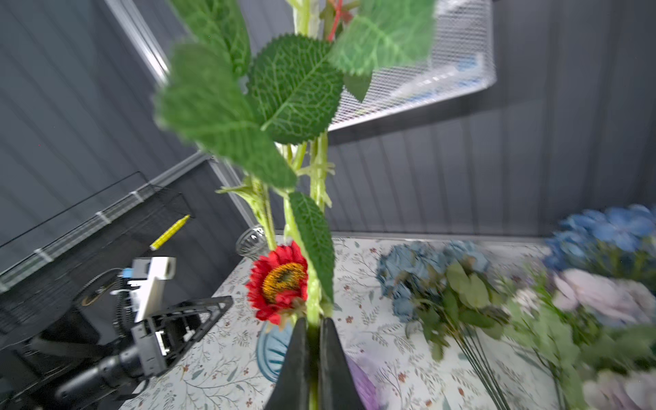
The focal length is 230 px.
How far from the camera would you say the point at x=77, y=358 is? Report lengths in centimeters.
27.4 centimetres
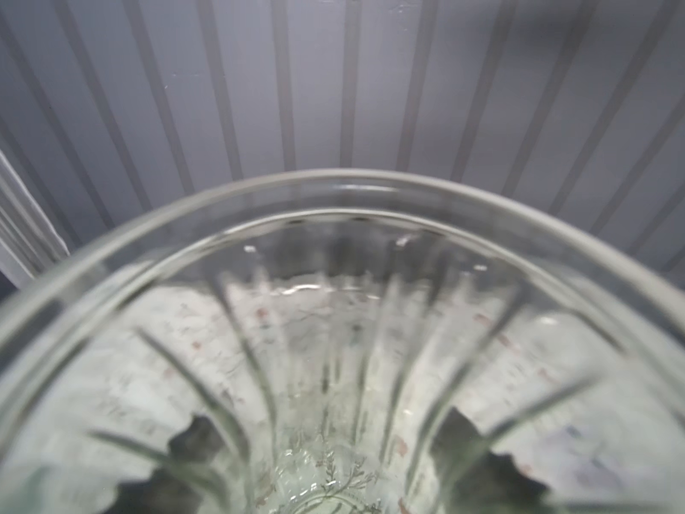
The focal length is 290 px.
How far from the camera would you say the point at x=91, y=208 is? Report lengths in centimeters.
32.4 centimetres
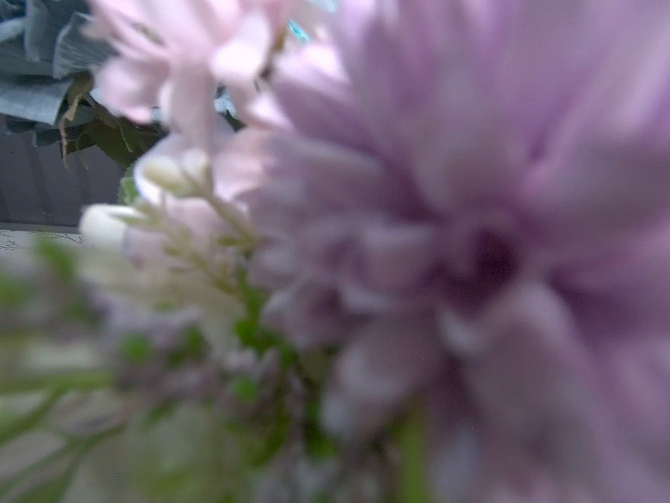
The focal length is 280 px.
How far from the camera would you say the point at x=56, y=164 is? Report lengths in centimeters.
45.0 centimetres
